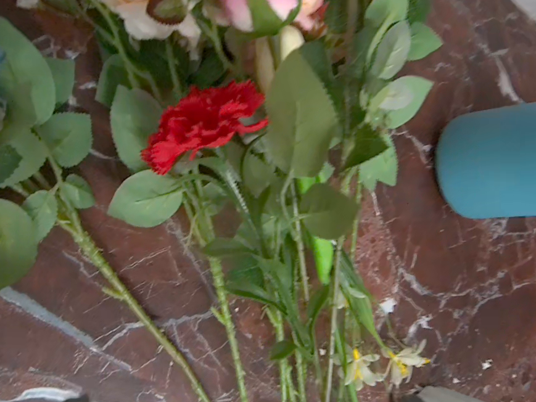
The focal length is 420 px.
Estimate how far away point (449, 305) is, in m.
0.416
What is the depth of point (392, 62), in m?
0.295
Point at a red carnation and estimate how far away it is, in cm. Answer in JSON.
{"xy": [202, 122], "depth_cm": 21.1}
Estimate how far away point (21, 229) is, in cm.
21.5
